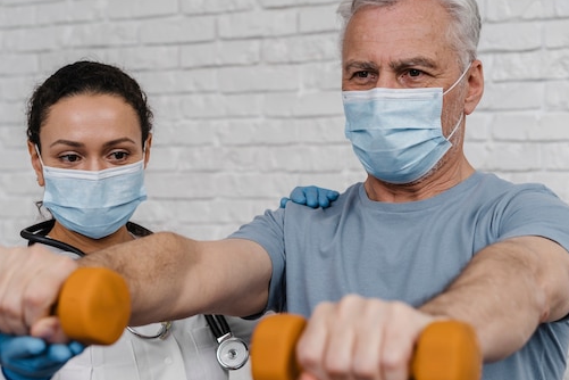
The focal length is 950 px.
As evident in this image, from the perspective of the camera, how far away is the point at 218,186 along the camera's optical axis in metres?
2.66

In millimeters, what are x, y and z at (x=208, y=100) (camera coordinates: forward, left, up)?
(2678, 216, 253)

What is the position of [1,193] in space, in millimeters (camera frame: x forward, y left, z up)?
(2931, 883, -12)

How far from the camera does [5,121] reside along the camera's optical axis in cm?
295

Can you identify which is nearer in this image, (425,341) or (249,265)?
(425,341)

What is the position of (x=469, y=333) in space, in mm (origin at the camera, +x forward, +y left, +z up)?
(789, -153, -119)

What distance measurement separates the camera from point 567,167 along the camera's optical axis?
7.56 feet

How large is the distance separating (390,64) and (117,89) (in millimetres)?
629

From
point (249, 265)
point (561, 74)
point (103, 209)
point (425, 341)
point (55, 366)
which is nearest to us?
point (425, 341)

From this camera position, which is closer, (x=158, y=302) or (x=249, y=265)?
(x=158, y=302)

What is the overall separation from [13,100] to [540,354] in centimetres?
204

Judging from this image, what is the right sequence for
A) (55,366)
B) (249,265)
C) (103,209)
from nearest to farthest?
1. (55,366)
2. (249,265)
3. (103,209)

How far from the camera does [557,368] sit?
1.42 meters

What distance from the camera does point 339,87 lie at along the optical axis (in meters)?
2.53

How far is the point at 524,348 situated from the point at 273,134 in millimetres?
1336

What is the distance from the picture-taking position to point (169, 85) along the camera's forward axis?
2.73 m

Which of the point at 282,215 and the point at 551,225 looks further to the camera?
the point at 282,215

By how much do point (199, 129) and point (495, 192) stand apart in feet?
4.50

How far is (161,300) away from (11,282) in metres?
0.31

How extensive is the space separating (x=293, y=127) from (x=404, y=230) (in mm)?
1124

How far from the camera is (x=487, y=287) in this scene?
98cm

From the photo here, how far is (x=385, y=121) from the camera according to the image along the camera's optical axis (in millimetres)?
1524

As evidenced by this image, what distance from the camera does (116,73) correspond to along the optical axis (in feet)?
6.30
